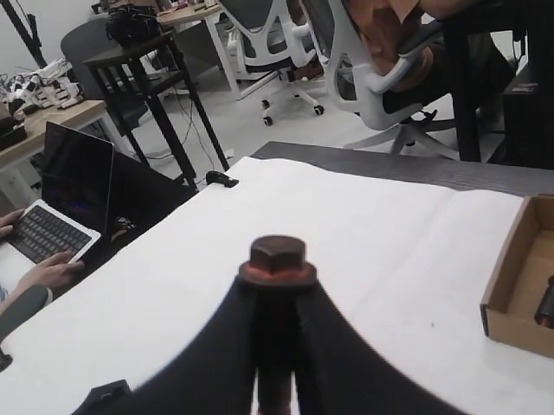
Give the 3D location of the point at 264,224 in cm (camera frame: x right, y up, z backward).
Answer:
(-1.8, -5.1, -60.8)

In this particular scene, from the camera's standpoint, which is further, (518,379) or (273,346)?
(518,379)

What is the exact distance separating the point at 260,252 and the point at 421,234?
1.363 feet

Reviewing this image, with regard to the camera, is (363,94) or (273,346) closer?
(273,346)

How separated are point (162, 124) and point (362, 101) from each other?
3.329 ft

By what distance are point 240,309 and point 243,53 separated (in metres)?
2.92

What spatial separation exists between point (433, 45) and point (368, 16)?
299 millimetres

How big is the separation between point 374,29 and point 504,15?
417mm

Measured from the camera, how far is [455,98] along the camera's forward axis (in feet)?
4.50

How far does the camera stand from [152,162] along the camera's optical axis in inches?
115.02

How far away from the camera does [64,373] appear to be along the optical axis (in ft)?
1.60

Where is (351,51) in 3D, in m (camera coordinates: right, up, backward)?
(0.264, 0.492, -1.529)

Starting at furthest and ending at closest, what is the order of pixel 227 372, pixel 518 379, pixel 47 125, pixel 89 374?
pixel 47 125 → pixel 89 374 → pixel 518 379 → pixel 227 372

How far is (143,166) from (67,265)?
369 mm

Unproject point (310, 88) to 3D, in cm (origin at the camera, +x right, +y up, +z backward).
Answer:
(24.6, 74.6, -317.2)

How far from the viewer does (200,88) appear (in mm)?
4419

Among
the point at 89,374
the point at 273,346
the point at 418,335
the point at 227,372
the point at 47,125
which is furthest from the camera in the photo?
the point at 47,125

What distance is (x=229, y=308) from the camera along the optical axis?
9.5 centimetres

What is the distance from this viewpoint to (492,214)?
47.9 cm

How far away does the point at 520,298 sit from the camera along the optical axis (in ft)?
1.25

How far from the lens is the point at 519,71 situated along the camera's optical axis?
1.58 meters

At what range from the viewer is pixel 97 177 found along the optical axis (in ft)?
3.34

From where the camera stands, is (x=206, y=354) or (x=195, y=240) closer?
(x=206, y=354)
